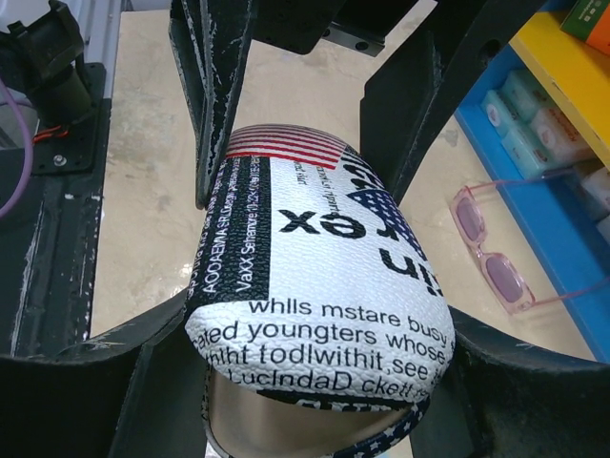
The spot at pixel (320,408) — depth (mm)? Number only.
Answer: 66
whats closer to the camera the sunglasses at (492,259) or the spot at pixel (343,148)
Answer: spot at pixel (343,148)
Please determine how far apart the spot at pixel (292,201) and the sunglasses at (492,259) are. I need it in mm. Number only.
Answer: 357
Determine whether the spot at pixel (131,253) is positioned farther from the camera than the spot at pixel (292,201).
Answer: yes
how far between the spot at pixel (492,237) and the spot at pixel (195,25)
I need it in mm. Number only.
Answer: 409
Tell me if the spot at pixel (492,237) is farther away than the spot at pixel (195,442).
Answer: yes
